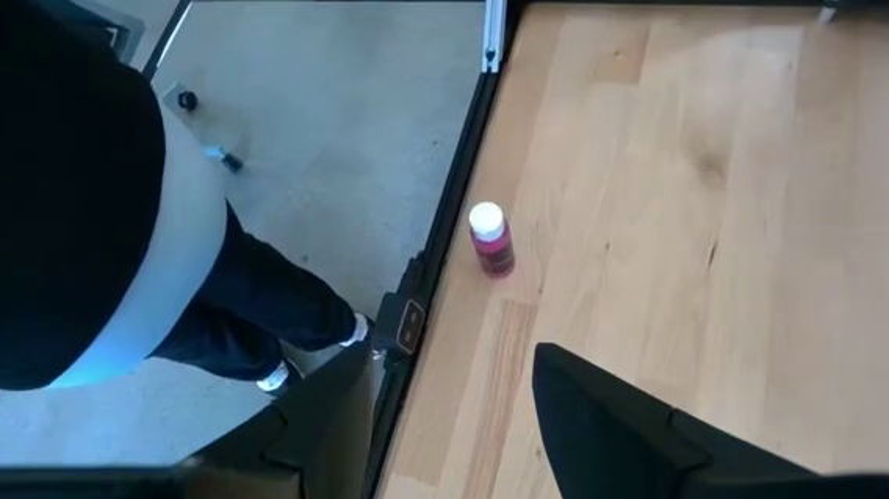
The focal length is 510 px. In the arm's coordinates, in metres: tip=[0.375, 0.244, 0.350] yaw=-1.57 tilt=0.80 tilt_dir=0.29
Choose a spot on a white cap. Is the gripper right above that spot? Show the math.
White cap: pixel (484, 216)
Spot straight below the gripper: (543, 457)
Gap right in the picture ≈ -0.025 m
Gap up in the picture ≈ 0.179 m
Picture right, in the arm's axes = (cos(yaw), sin(yaw)) = (cos(-1.57), sin(-1.57)) = (0.001, -1.000)
Picture up, in the arm's axes = (-sin(yaw), cos(yaw)) = (1.000, 0.001)
Move = gap right × picture right + gap up × picture up = -0.025 × (0.001, -1.000) + 0.179 × (1.000, 0.001) = (0.179, 0.025) m
Goal = tip + move = (0.375, 0.244) + (0.179, 0.025) = (0.554, 0.269) m
Distance to move = √(0.179² + 0.025²) = 0.181 m
Lined up (within 0.02 m)? 0.181 ≥ 0.02, so no
